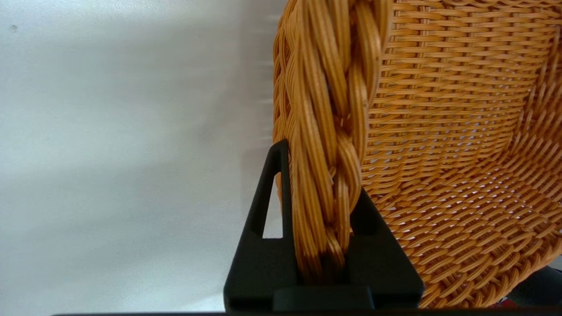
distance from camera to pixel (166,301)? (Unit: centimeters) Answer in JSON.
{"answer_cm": 18.9}
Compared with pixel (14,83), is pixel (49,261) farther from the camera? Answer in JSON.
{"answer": true}
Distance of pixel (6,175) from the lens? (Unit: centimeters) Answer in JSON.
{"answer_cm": 12.5}
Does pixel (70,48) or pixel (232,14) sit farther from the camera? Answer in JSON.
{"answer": "pixel (232,14)"}
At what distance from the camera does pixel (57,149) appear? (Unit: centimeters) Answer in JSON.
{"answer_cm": 13.1}
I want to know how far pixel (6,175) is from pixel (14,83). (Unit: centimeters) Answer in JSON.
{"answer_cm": 4.1}
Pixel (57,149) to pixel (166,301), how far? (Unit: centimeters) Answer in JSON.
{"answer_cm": 11.9}
